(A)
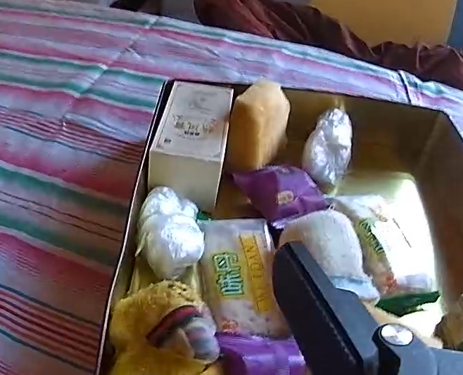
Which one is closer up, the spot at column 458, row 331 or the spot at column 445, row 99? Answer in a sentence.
Of the spot at column 458, row 331 and the spot at column 445, row 99, the lower depth value goes to the spot at column 458, row 331.
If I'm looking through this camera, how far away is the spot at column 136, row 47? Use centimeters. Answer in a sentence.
The range from the camera to the spot at column 136, row 47 is 49.3 cm.
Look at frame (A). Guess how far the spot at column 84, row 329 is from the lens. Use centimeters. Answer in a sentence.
Along the camera's viewing axis, the spot at column 84, row 329 is 24.6 cm out.
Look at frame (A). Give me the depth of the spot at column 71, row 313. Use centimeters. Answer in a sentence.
Along the camera's viewing axis, the spot at column 71, row 313 is 25.2 cm out.
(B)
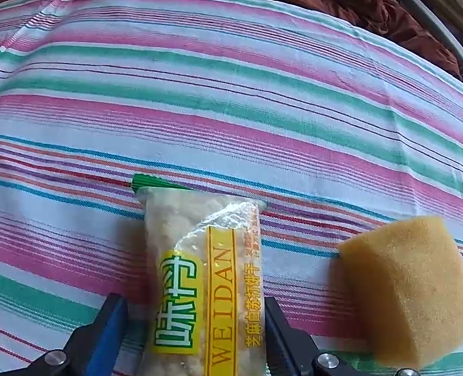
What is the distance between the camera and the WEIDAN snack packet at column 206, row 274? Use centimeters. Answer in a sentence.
The estimated depth of the WEIDAN snack packet at column 206, row 274 from the camera is 9.9 cm.
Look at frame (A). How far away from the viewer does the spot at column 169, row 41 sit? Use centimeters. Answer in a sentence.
The estimated depth of the spot at column 169, row 41 from the camera is 51.4 cm.
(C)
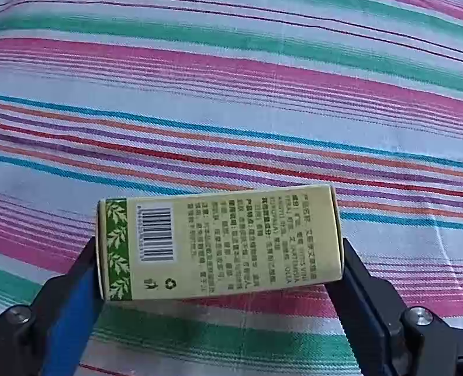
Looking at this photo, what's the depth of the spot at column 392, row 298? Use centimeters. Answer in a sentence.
The range from the camera to the spot at column 392, row 298 is 8.6 cm.
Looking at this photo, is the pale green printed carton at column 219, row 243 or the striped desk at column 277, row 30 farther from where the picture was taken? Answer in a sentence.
Of the pale green printed carton at column 219, row 243 and the striped desk at column 277, row 30, the camera is farther from the striped desk.
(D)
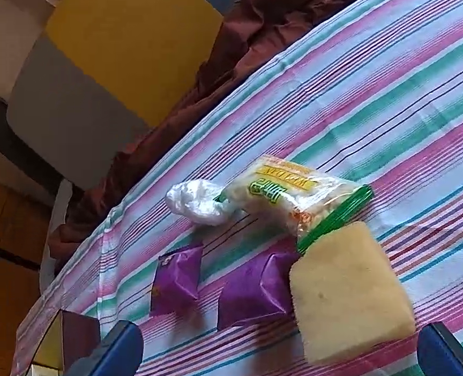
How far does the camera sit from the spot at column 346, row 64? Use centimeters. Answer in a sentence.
From where the picture was taken, the spot at column 346, row 64 is about 27.2 cm away.
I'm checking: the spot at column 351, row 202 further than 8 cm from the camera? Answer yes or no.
yes
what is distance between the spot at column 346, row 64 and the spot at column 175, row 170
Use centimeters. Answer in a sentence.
Taking depth into account, the spot at column 346, row 64 and the spot at column 175, row 170 are 22.9 cm apart.
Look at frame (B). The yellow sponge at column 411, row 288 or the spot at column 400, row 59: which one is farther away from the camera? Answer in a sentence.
Of the two, the yellow sponge at column 411, row 288 and the spot at column 400, row 59, the farther is the spot at column 400, row 59.
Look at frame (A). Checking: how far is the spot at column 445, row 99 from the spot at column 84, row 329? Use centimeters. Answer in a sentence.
The real-world distance between the spot at column 445, row 99 and the spot at column 84, row 329 is approximately 49.7 cm.
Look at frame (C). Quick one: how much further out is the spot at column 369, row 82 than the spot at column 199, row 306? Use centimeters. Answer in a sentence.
The spot at column 369, row 82 is more remote from the camera than the spot at column 199, row 306 by 3.7 cm.
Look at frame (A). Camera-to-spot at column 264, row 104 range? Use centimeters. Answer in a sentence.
The spot at column 264, row 104 has a depth from the camera of 32.3 cm.
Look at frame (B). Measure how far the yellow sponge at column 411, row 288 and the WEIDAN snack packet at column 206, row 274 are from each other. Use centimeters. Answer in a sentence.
The direct distance between the yellow sponge at column 411, row 288 and the WEIDAN snack packet at column 206, row 274 works out to 8.4 cm.
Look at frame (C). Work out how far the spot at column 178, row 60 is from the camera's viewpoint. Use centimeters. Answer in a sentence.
The distance from the camera to the spot at column 178, row 60 comes out to 15.8 cm.
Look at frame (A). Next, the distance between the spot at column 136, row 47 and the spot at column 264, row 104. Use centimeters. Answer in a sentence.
The estimated distance from the spot at column 264, row 104 to the spot at column 136, row 47 is 24.3 cm.
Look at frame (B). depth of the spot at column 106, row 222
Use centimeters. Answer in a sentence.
Measured from the camera, the spot at column 106, row 222 is 12.5 cm away.
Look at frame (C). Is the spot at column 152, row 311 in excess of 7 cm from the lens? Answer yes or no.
yes
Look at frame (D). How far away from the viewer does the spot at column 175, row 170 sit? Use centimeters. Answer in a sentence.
Along the camera's viewing axis, the spot at column 175, row 170 is 39.6 cm out.
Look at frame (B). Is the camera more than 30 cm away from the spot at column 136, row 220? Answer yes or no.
no
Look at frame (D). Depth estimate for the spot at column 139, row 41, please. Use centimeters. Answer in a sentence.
The image puts the spot at column 139, row 41 at a depth of 80.8 cm.
